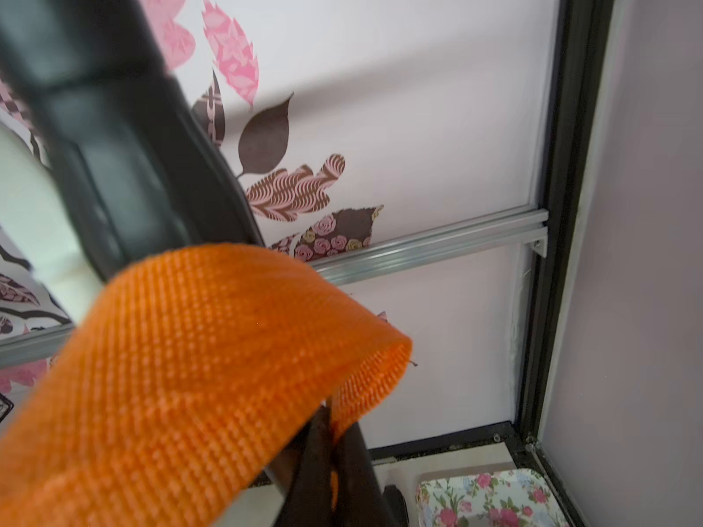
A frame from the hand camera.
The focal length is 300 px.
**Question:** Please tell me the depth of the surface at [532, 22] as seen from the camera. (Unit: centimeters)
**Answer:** roughly 29.5 centimeters

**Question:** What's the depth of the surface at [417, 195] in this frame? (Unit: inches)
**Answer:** roughly 15.0 inches

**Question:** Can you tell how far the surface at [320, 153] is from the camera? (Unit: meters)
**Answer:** roughly 0.342 meters

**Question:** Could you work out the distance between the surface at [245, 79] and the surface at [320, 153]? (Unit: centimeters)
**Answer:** roughly 10.4 centimeters

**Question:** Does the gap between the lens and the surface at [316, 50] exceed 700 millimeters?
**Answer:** nope

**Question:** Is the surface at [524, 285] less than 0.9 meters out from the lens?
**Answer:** yep

